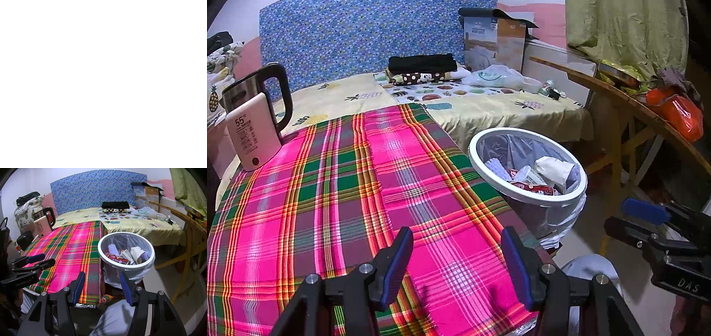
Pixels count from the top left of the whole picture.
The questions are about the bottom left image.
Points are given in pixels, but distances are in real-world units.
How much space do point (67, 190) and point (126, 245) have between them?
1.55m

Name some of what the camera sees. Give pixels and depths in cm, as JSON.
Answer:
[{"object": "pink electric kettle", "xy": [43, 225], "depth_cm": 46.1}, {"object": "white-rimmed trash bin", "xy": [129, 268], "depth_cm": 22.7}, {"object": "pink plaid cloth", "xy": [72, 250], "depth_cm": 32.8}, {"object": "red can", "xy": [118, 259], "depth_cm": 27.9}]

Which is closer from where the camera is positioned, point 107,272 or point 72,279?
point 72,279

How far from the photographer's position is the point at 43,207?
3.696ft

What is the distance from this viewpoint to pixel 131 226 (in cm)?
65.1

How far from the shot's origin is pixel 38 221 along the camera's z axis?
1.357 feet

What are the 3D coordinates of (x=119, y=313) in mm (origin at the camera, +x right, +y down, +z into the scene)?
(48, 164, 169)

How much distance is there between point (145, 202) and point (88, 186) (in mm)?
1009

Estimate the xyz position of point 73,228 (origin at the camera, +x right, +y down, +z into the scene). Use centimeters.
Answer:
(-19.0, -16.9, 49.9)

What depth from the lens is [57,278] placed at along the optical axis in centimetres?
22.4

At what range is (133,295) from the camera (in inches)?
2.70

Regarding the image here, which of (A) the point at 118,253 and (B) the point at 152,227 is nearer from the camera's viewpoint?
(A) the point at 118,253

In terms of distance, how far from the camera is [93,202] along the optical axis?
1279mm

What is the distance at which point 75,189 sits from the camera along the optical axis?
1071 millimetres

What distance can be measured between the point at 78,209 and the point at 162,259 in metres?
1.67

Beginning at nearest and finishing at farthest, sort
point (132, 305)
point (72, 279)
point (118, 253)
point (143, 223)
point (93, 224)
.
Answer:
point (132, 305)
point (72, 279)
point (118, 253)
point (93, 224)
point (143, 223)

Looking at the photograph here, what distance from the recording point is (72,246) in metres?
0.35

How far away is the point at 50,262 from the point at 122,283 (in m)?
0.15
